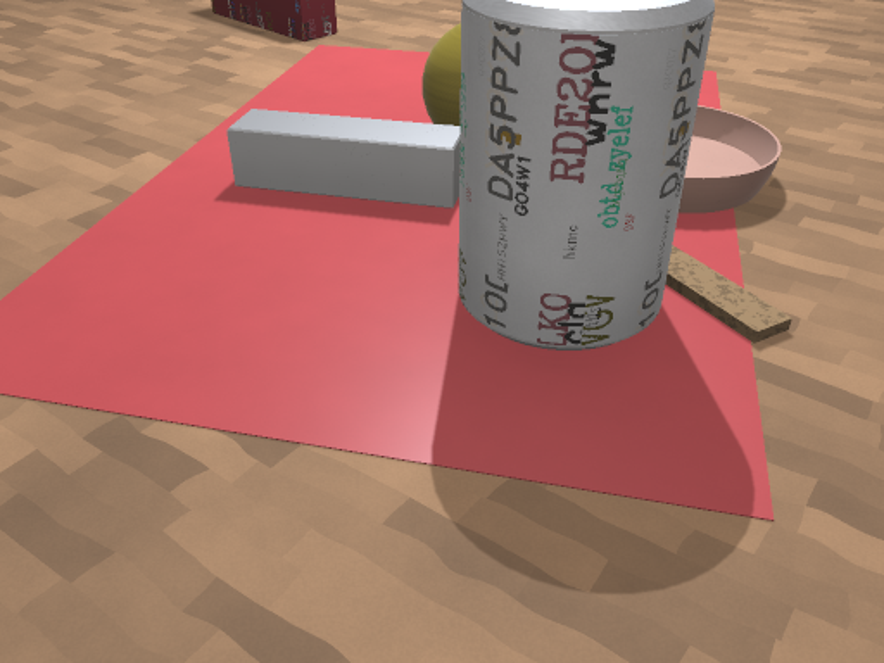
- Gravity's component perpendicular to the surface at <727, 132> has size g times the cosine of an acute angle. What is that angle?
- 75 degrees.
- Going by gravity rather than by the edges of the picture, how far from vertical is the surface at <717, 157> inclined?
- 90 degrees.
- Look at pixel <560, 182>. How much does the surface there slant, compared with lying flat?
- 90 degrees.
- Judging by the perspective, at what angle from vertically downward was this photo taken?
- 55 degrees.
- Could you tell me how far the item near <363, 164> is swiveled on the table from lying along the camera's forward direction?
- 77 degrees.
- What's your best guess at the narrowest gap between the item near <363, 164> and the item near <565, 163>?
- 4.6 centimetres.
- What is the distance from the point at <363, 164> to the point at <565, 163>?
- 14.7 centimetres.
